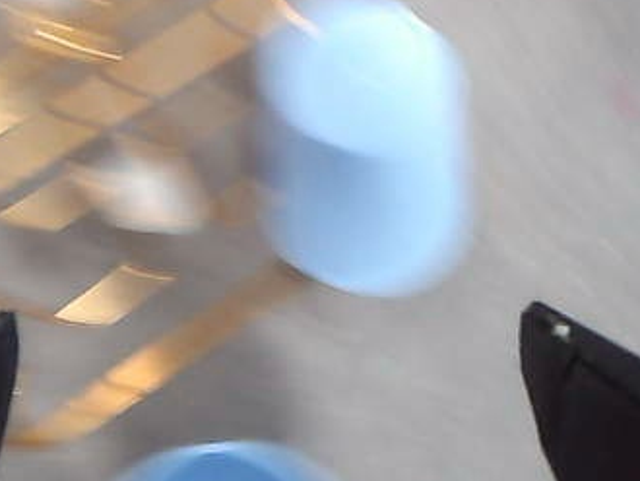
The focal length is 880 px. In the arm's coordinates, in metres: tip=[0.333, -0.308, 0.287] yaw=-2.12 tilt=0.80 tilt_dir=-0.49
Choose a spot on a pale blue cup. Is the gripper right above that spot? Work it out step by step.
Pale blue cup: at (365, 156)
Going straight down, the gripper lands at: (304, 475)
Gap right in the image ≈ 0.023 m
Gap up in the image ≈ 0.089 m
Image right, in the arm's axes = (cos(yaw), sin(yaw)) = (cos(-2.12), sin(-2.12)) = (-0.522, -0.853)
Image up, in the arm's axes = (-sin(yaw), cos(yaw)) = (0.853, -0.522)
Move = gap right * image right + gap up * image up = 0.023 * (-0.522, -0.853) + 0.089 * (0.853, -0.522) = (0.064, -0.066) m
Goal = tip + move = (0.333, -0.308) + (0.064, -0.066) = (0.397, -0.374) m
Distance to move = sqrt(0.064^2 + (-0.066)^2) = 0.092 m
Lined up (within 0.02 m)? 0.092 >= 0.02, so no
